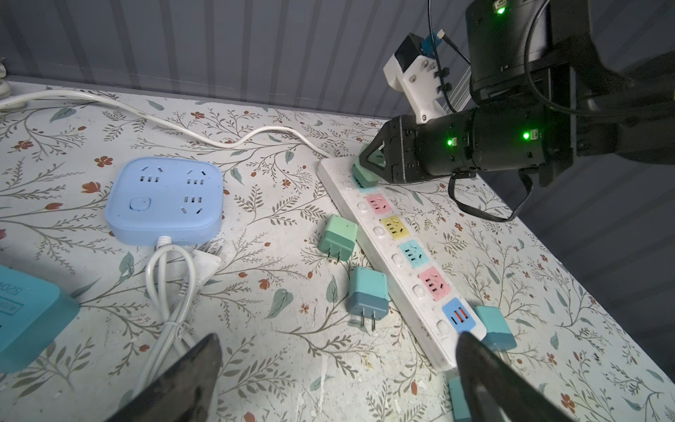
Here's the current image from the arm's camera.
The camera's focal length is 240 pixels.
### To give the blue square socket block located at (455, 311) more sideways clearance from the teal plug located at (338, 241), which way should the blue square socket block located at (455, 311) be slid in the image, right or left?
Right.

### Would moving the blue square socket block located at (455, 311) rightward in the camera view bring it horizontally closer to the teal plug?
No.

### Plotting raw top-origin pixel (x, y) centers on a standard y-up chart, which point sits nearer the chart's top, the teal plug or the blue square socket block located at (455, 311)?
The blue square socket block.

